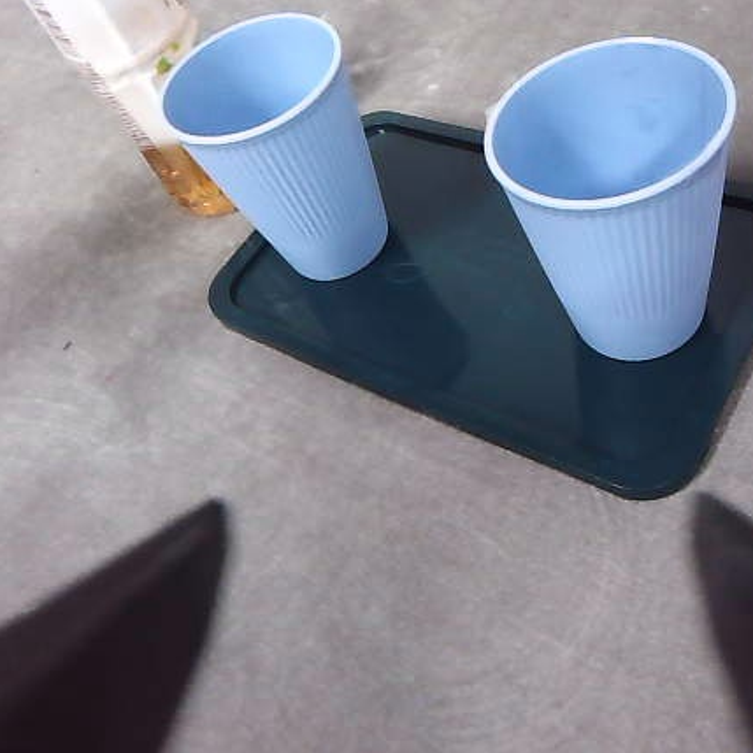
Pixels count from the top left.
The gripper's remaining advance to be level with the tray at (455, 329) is 23.7 cm.
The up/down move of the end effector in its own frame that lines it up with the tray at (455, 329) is 6.0 cm down.
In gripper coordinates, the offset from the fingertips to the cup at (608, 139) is 6.0 cm right, 2.9 cm up and 21.7 cm forward.
